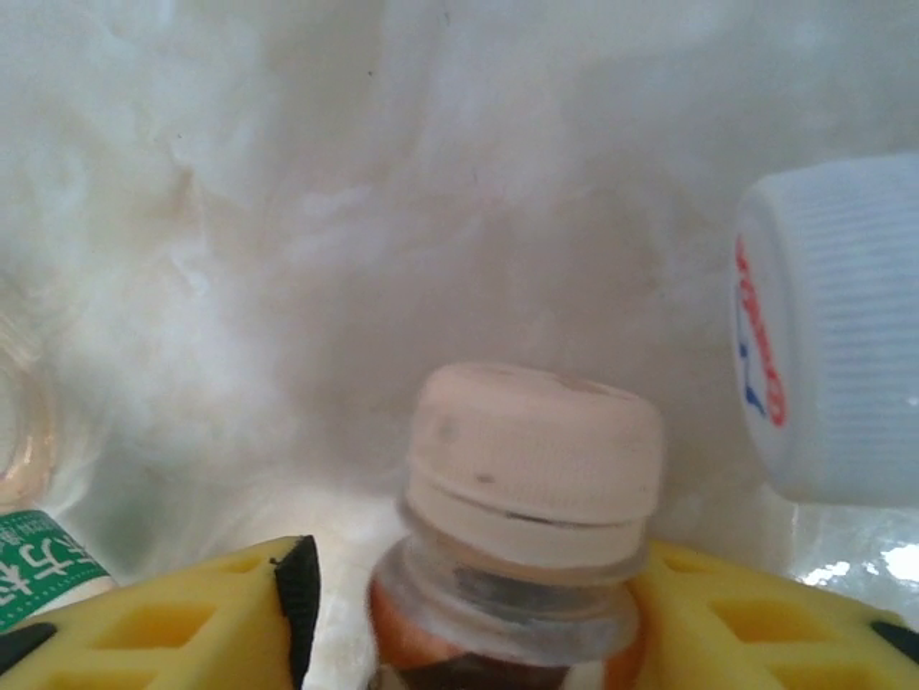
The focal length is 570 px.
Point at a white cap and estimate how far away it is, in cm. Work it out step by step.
Location: (537, 466)
Opposite edges: (411, 447), (657, 490)
Size in the image = sqrt((657 - 411)**2 + (490 - 447)**2) = 250 px
Real size ~ 3.4 cm
Distance = focal length * real size / size in the image = 570 * 3.4 / 250 = 7.8 cm
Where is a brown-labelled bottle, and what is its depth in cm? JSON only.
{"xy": [527, 503], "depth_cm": 6.9}
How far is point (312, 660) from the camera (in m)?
0.12
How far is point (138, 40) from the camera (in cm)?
10.0
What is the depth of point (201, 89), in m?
0.10
